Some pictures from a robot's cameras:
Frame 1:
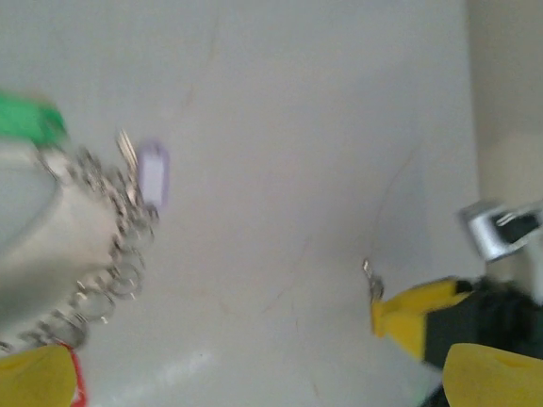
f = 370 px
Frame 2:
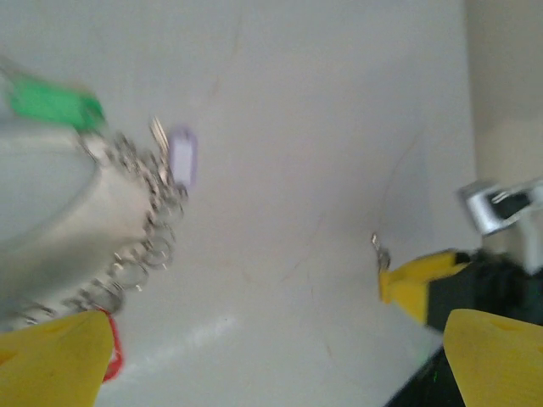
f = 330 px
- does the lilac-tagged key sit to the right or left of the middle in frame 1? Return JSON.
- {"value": "left"}
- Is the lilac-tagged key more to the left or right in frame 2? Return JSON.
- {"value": "left"}
